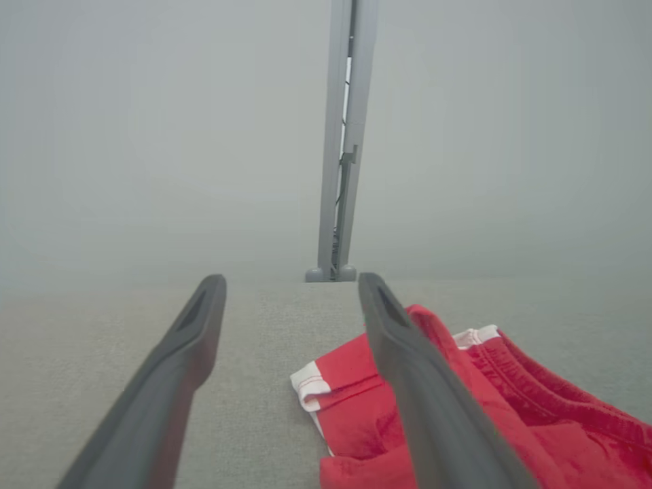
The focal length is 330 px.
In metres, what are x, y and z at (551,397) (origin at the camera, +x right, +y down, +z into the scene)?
(0.158, 0.107, 0.237)

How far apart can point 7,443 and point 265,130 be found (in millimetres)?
553

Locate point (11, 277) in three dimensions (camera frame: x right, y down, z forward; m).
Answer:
(-0.685, 0.070, 0.651)

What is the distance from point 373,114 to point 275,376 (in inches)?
20.55

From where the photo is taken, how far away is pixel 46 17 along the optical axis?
49.2 centimetres

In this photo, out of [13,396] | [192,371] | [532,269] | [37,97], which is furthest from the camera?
[532,269]

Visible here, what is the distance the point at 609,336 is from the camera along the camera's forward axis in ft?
1.271

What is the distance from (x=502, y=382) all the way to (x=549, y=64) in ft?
2.135

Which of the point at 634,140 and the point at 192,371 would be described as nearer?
the point at 192,371

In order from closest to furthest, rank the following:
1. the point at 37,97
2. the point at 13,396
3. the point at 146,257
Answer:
the point at 13,396
the point at 37,97
the point at 146,257

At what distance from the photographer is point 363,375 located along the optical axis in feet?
0.808

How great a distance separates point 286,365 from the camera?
0.978ft

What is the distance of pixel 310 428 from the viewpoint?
0.794ft

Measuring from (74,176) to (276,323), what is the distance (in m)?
0.532

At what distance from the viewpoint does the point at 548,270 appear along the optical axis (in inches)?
32.90

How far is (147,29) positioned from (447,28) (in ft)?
1.655

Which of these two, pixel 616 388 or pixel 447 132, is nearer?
pixel 616 388

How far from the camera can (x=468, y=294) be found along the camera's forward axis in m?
0.452

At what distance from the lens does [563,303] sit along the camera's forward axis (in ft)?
1.482

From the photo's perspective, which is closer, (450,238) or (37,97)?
(37,97)

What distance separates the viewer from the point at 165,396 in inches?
2.32

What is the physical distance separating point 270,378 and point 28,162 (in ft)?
2.112

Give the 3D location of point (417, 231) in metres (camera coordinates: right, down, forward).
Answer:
(0.199, -0.030, 0.751)
